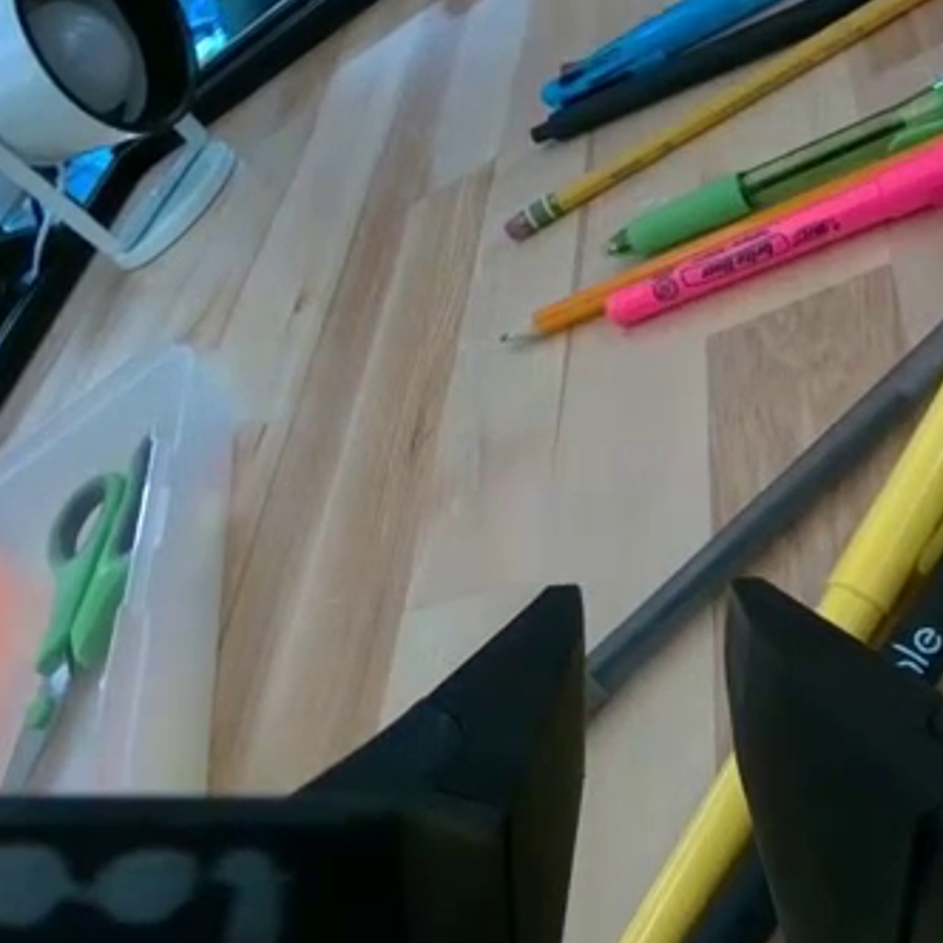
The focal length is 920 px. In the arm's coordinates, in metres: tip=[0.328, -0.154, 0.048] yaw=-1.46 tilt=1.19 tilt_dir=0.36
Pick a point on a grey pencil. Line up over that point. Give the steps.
Grey pencil: at (782, 498)
Where the gripper would land: (832, 805)
Error right in the image ≈ 0.004 m
Error up in the image ≈ 0.059 m
Image right, in the arm's axes = (cos(yaw), sin(yaw)) = (cos(-1.46), sin(-1.46)) = (0.111, -0.994)
Image up, in the arm's axes = (-sin(yaw), cos(yaw)) = (0.994, 0.111)
Move = error right · image right + error up · image up = 0.004 · (0.111, -0.994) + 0.059 · (0.994, 0.111) = (0.059, 0.003) m
Goal = tip + move = (0.328, -0.154) + (0.059, 0.003) = (0.387, -0.151) m
Distance to move = √(0.059² + 0.003²) = 0.059 m
Lined up already (within 0.02 m)? 0.059 ≥ 0.02, so no
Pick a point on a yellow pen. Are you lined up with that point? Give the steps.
Yellow pen: at (910, 515)
Where the gripper would land: (832, 805)
Error right in the image ≈ 0.026 m
Error up in the image ≈ 0.040 m
Image right, in the arm's axes = (cos(yaw), sin(yaw)) = (cos(-1.46), sin(-1.46)) = (0.111, -0.994)
Image up, in the arm's axes = (-sin(yaw), cos(yaw)) = (0.994, 0.111)
Move = error right · image right + error up · image up = 0.026 · (0.111, -0.994) + 0.040 · (0.994, 0.111) = (0.043, -0.021) m
Goal = tip + move = (0.328, -0.154) + (0.043, -0.021) = (0.371, -0.175) m
Distance to move = √(0.043² + (-0.021)²) = 0.048 m
Lined up (within 0.02 m)? 0.048 ≥ 0.02, so no
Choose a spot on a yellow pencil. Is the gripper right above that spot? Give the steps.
Yellow pencil: at (756, 89)
Where the gripper would land: (832, 805)
Error right in the image ≈ 0.023 m (measured parallel to the ground, though from here the point appears left of the landing spot)
Error up in the image ≈ 0.207 m
Image right, in the arm's axes = (cos(yaw), sin(yaw)) = (cos(-1.46), sin(-1.46)) = (0.111, -0.994)
Image up, in the arm's axes = (-sin(yaw), cos(yaw)) = (0.994, 0.111)
Move = error right · image right + error up · image up = 0.023 · (0.111, -0.994) + 0.207 · (0.994, 0.111) = (0.208, 0.000) m
Goal = tip + move = (0.328, -0.154) + (0.208, 0.000) = (0.536, -0.154) m
Distance to move = √(0.208² + 0.000²) = 0.208 m
Lined up (within 0.02 m)? 0.208 ≥ 0.02, so no
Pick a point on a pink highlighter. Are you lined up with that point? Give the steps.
Pink highlighter: at (910, 188)
Where the gripper would land: (832, 805)
Error right in the image ≈ 0.048 m
Error up in the image ≈ 0.123 m
Image right, in the arm's axes = (cos(yaw), sin(yaw)) = (cos(-1.46), sin(-1.46)) = (0.111, -0.994)
Image up, in the arm's axes = (-sin(yaw), cos(yaw)) = (0.994, 0.111)
Move = error right · image right + error up · image up = 0.048 · (0.111, -0.994) + 0.123 · (0.994, 0.111) = (0.128, -0.034) m
Goal = tip + move = (0.328, -0.154) + (0.128, -0.034) = (0.456, -0.188) m
Distance to move = √(0.128² + (-0.034)²) = 0.132 m
Lined up (within 0.02 m)? 0.132 ≥ 0.02, so no
